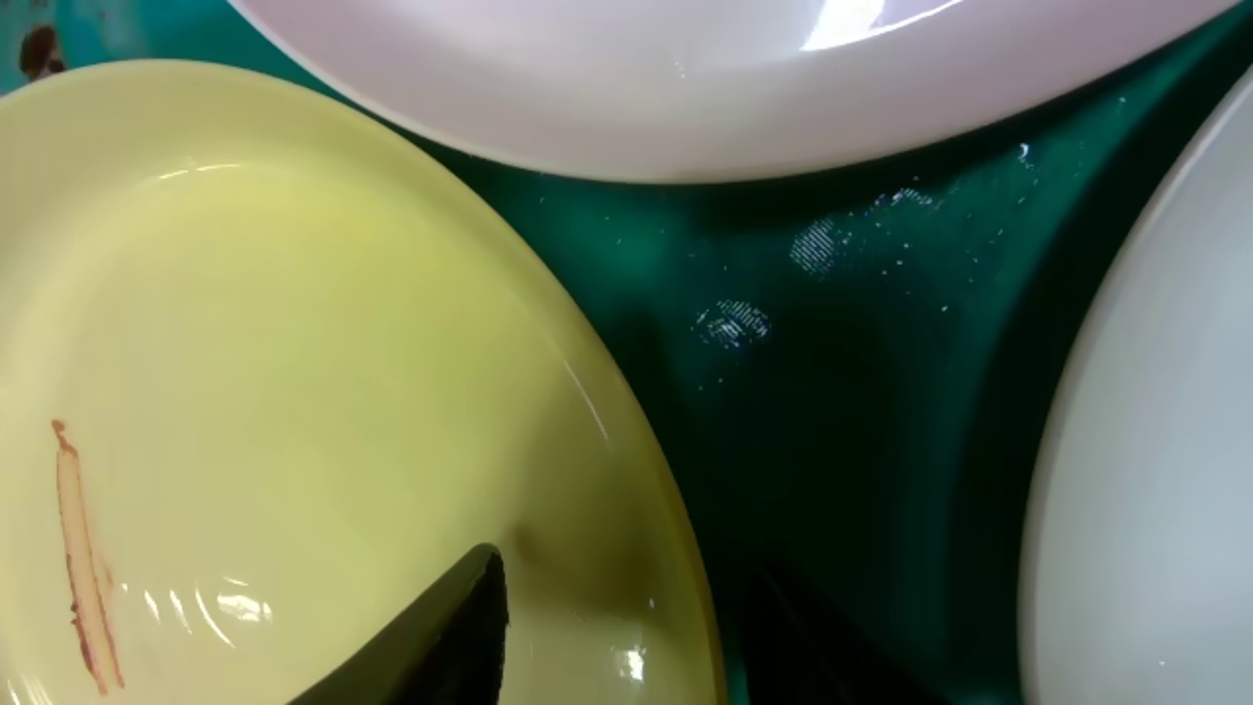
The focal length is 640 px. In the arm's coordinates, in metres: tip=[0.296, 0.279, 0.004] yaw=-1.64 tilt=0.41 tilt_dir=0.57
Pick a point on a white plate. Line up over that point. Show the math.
White plate: pixel (1138, 555)
Spot straight below the gripper: (627, 570)
Error right in the image: about 0.063 m
Error up in the image: about 0.013 m
Image right, in the arm's axes = (cos(yaw), sin(yaw)) = (cos(-1.64), sin(-1.64)) = (-0.069, -0.998)
Image up, in the arm's axes = (-sin(yaw), cos(yaw)) = (0.998, -0.069)
Move = error right * image right + error up * image up = 0.063 * (-0.069, -0.998) + 0.013 * (0.998, -0.069) = (0.009, -0.064) m
New position = tip + move = (0.296, 0.279) + (0.009, -0.064) = (0.305, 0.215) m
Length of the move = sqrt(0.009^2 + (-0.064)^2) = 0.065 m
Lined up before moving (within 0.02 m)? 0.065 >= 0.02, so no
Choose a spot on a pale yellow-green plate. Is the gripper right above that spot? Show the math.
Pale yellow-green plate: pixel (310, 355)
Spot straight below the gripper: (627, 570)
Error right in the image: about -0.060 m
Error up in the image: about 0.032 m
Image right, in the arm's axes = (cos(yaw), sin(yaw)) = (cos(-1.64), sin(-1.64)) = (-0.069, -0.998)
Image up, in the arm's axes = (-sin(yaw), cos(yaw)) = (0.998, -0.069)
Move = error right * image right + error up * image up = -0.060 * (-0.069, -0.998) + 0.032 * (0.998, -0.069) = (0.036, 0.058) m
New position = tip + move = (0.296, 0.279) + (0.036, 0.058) = (0.332, 0.337) m
Length of the move = sqrt(0.036^2 + 0.058^2) = 0.068 m
Lined up (within 0.02 m)? 0.068 >= 0.02, so no
